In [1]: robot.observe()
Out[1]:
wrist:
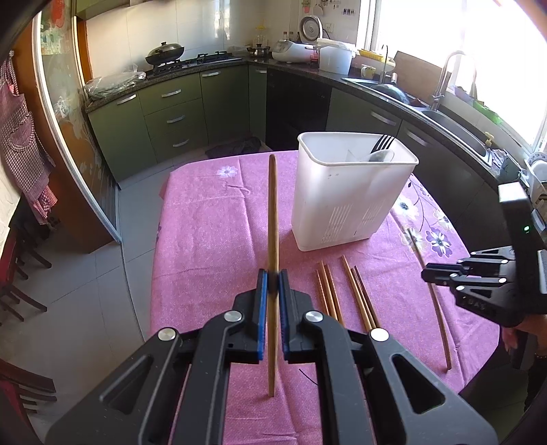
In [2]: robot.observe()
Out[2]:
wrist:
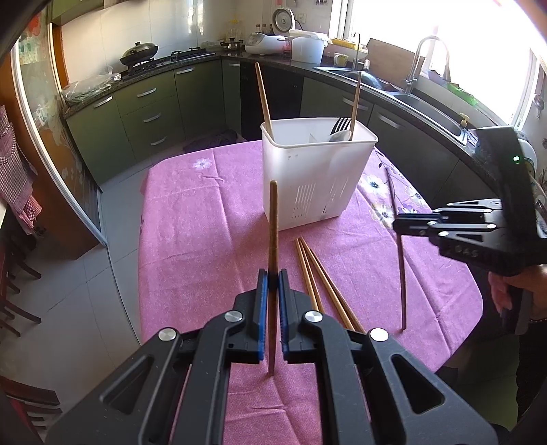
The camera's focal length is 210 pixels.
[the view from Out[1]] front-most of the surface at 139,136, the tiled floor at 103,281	the tiled floor at 103,281
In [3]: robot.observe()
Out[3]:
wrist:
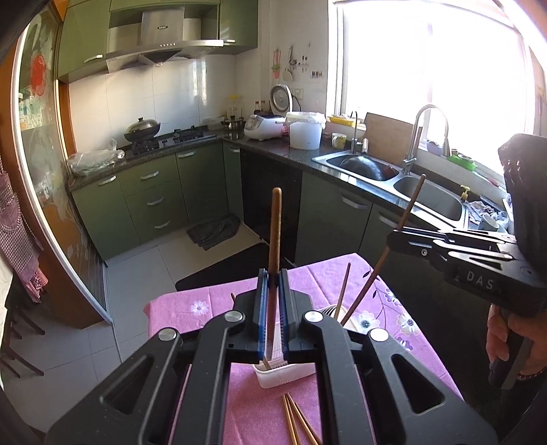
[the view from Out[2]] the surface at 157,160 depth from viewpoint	156.3 cm
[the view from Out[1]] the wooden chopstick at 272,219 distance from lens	11.9 cm
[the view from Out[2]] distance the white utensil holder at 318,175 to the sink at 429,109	107.3 cm
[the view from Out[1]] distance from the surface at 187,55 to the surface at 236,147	105.9 cm
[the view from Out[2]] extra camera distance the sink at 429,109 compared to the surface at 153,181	35.7 cm
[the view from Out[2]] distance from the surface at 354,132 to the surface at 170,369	31.8 cm
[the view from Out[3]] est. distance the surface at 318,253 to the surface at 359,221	37.9 cm
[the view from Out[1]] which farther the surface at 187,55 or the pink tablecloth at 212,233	the surface at 187,55
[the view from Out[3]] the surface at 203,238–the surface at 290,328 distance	176.8 cm
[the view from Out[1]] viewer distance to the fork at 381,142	23.4 cm
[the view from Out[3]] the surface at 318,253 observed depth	116.5 cm
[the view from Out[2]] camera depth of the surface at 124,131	117.0 cm
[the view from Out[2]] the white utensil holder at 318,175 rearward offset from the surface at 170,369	19.7 cm
